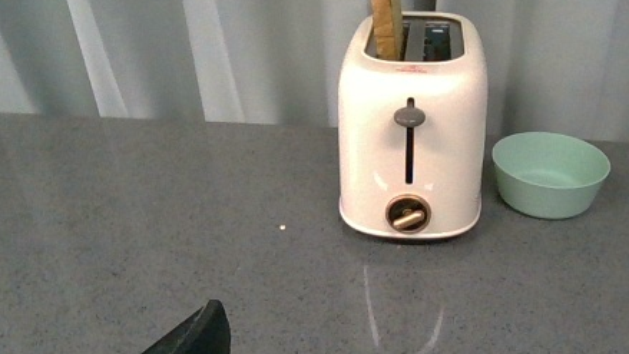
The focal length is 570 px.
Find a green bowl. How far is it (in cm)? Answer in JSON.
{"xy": [549, 161], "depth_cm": 65.2}
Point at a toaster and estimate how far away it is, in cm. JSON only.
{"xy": [411, 113], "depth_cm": 44.5}
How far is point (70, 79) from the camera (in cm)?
77.1
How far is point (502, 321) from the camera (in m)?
0.45
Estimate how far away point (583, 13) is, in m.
0.66
